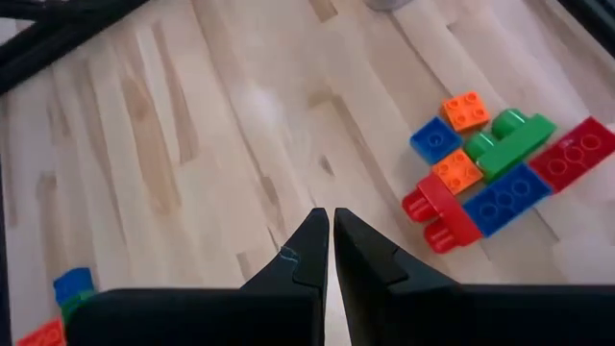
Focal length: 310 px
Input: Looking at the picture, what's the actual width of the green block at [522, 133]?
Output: 4.1 centimetres
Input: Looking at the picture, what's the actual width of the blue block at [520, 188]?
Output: 3.1 centimetres
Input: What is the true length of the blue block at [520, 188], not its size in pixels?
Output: 6.1 centimetres
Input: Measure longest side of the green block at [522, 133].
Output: 6.5 centimetres
